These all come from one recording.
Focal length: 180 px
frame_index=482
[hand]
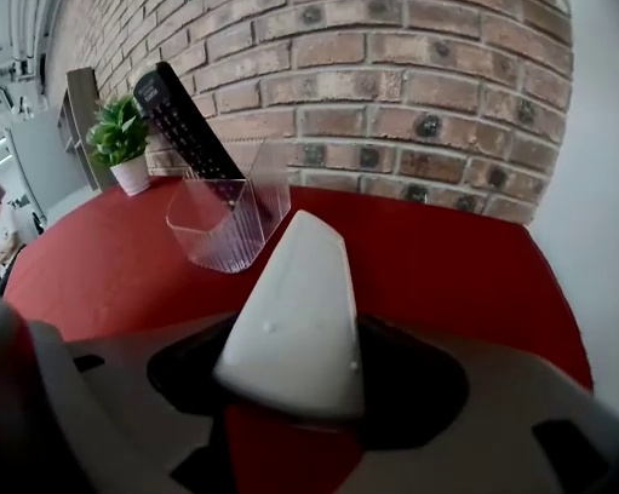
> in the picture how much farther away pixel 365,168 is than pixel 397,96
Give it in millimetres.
96 millimetres
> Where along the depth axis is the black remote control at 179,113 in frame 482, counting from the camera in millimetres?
96 millimetres
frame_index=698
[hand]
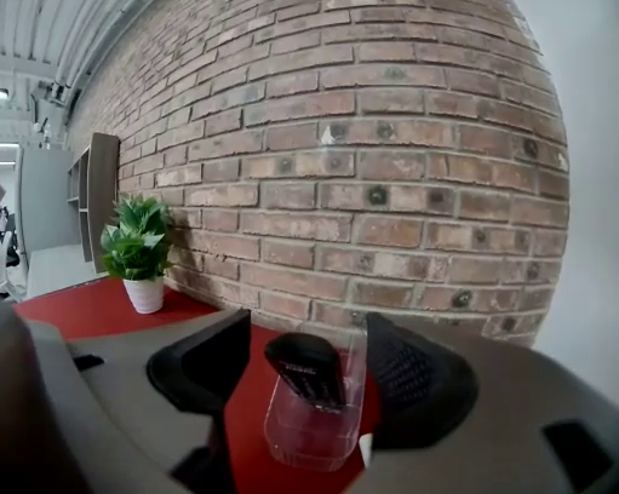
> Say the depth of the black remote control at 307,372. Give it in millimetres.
109 millimetres
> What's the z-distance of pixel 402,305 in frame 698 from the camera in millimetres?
324 millimetres
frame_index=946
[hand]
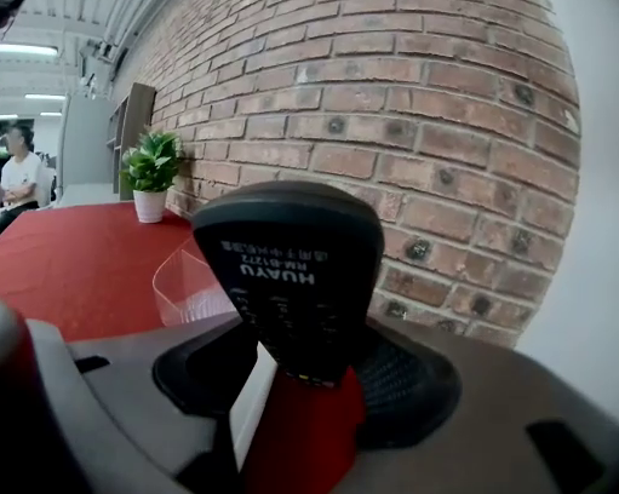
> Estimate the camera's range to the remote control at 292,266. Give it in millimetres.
52 millimetres
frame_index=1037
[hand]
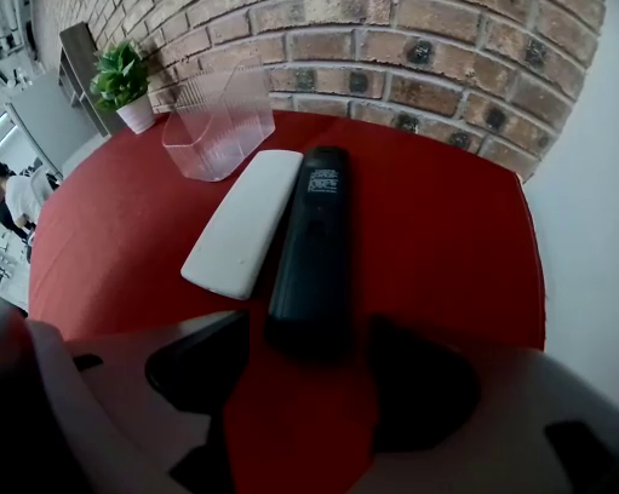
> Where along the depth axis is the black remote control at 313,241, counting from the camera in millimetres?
130 millimetres
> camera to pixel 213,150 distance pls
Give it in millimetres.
165 millimetres
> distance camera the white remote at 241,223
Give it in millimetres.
147 millimetres
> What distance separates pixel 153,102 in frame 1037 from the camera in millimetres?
426 millimetres
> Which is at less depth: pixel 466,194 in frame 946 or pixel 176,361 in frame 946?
pixel 176,361 in frame 946
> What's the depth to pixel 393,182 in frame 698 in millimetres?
282 millimetres
